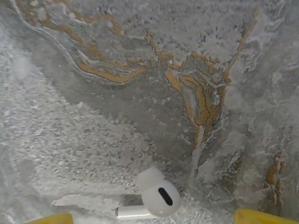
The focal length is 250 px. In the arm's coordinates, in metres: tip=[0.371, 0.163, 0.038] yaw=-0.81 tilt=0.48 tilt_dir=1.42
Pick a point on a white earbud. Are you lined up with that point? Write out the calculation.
White earbud: pixel (152, 198)
Going straight down, the gripper lands at: (157, 217)
Error right in the picture ≈ -0.002 m
Error up in the picture ≈ 0.007 m
Picture right, in the arm's axes = (cos(yaw), sin(yaw)) = (cos(-0.81), sin(-0.81)) = (0.689, -0.724)
Picture up, in the arm's axes = (-sin(yaw), cos(yaw)) = (0.724, 0.689)
Move = error right × picture right + error up × picture up = -0.002 × (0.689, -0.724) + 0.007 × (0.724, 0.689) = (0.004, 0.006) m
New position = tip + move = (0.371, 0.163) + (0.004, 0.006) = (0.375, 0.169) m
Distance to move = √(0.004² + 0.006²) = 0.007 m
Lined up (within 0.02 m)? 0.007 < 0.02, so yes
